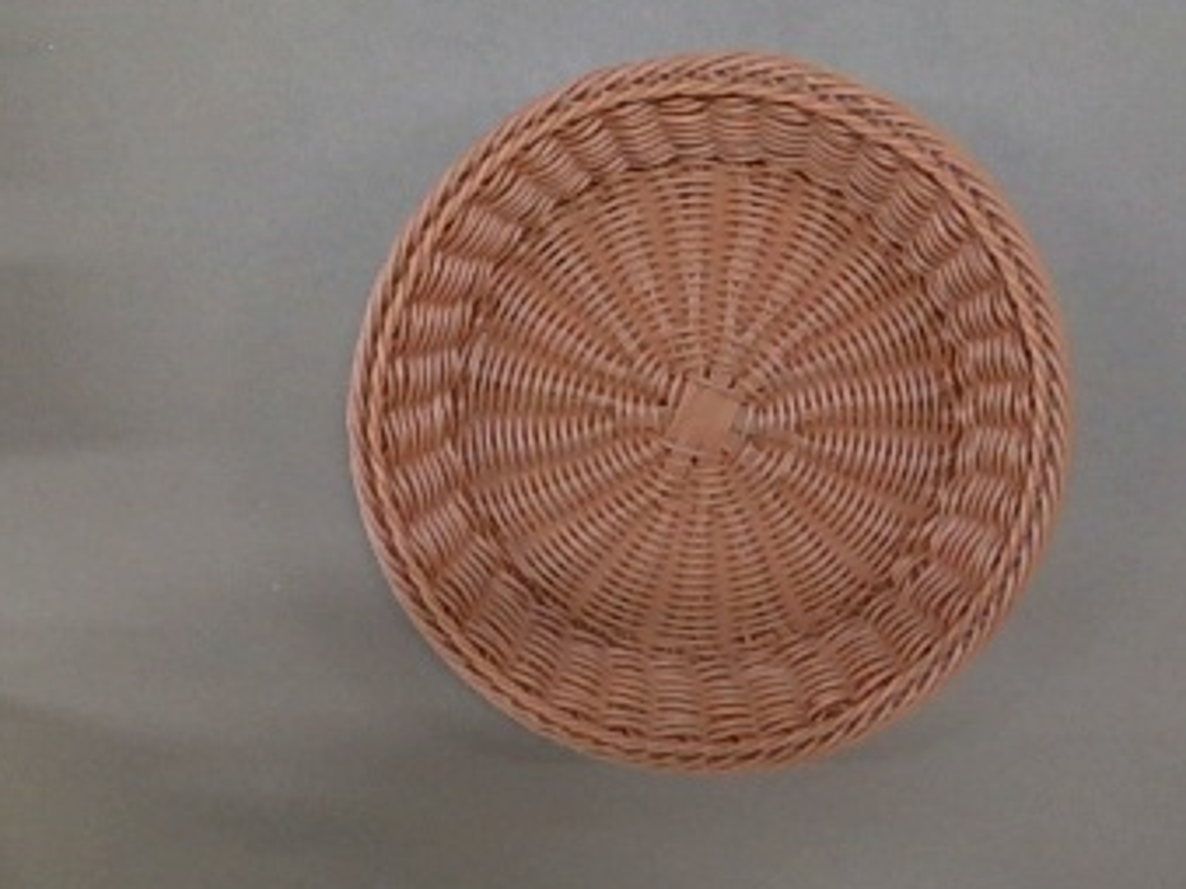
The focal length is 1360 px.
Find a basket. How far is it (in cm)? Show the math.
Pixel: (708, 400)
Opposite edges: (454, 668), (964, 158)
Apparent size = sqrt((964 - 454)^2 + (668 - 158)^2) = 721 px
Real size: about 29.3 cm
Depth = focal length * real size / apparent size = 1360 * 29.3 / 721 = 55.3 cm
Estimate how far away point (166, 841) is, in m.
0.65
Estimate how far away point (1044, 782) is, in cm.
63.6
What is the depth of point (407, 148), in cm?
59.0
